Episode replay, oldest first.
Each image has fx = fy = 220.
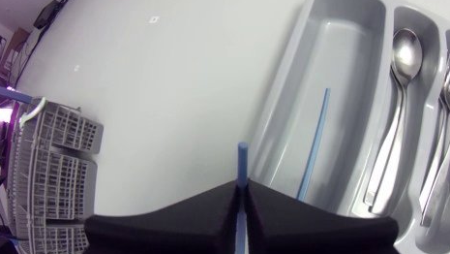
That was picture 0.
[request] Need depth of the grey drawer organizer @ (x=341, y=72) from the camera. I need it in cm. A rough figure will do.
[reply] 21 cm
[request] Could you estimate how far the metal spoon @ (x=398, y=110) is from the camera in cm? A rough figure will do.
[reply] 17 cm
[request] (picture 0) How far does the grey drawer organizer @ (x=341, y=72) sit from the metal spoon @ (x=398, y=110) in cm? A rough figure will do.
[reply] 8 cm
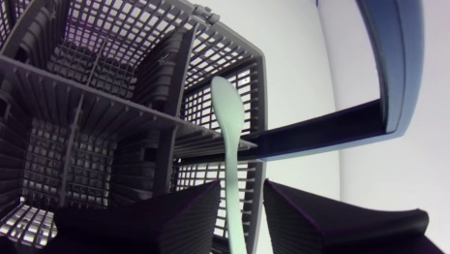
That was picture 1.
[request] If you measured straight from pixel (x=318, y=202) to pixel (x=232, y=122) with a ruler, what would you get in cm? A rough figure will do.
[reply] 7 cm
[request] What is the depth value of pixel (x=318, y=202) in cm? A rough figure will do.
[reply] 6 cm
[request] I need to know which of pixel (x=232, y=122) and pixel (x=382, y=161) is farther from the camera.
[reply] pixel (x=382, y=161)
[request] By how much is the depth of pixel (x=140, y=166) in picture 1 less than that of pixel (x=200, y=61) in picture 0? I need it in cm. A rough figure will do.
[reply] 15 cm
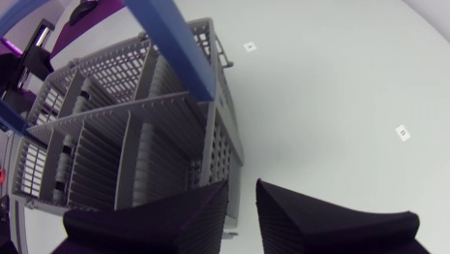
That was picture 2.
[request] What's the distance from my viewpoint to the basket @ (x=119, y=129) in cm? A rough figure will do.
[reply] 19 cm
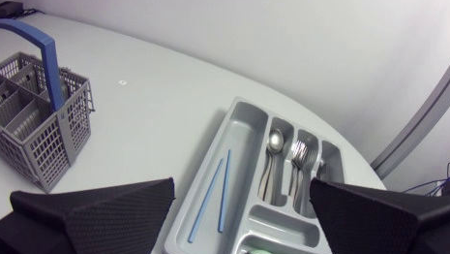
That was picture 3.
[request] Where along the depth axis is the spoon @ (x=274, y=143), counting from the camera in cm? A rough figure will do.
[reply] 47 cm
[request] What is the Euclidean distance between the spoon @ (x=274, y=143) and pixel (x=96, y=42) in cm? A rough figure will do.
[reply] 63 cm
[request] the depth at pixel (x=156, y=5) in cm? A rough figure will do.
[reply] 62 cm
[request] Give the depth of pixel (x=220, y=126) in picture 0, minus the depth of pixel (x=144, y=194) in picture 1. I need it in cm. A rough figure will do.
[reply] 12 cm
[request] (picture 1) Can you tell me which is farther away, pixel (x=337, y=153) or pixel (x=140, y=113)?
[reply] pixel (x=337, y=153)
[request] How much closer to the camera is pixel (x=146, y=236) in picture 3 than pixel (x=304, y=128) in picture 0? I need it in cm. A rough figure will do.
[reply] 13 cm
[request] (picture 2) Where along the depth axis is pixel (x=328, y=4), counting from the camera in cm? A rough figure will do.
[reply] 32 cm
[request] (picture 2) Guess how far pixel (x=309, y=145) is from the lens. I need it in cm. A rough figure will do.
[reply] 22 cm
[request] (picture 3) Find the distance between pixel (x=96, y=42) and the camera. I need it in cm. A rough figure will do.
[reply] 59 cm
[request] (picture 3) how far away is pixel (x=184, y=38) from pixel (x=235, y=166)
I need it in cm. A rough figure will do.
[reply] 48 cm
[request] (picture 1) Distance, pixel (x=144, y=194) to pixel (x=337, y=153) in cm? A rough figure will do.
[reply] 54 cm
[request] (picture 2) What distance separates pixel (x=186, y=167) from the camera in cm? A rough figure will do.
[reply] 23 cm
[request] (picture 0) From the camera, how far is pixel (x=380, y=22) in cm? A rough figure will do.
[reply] 16 cm
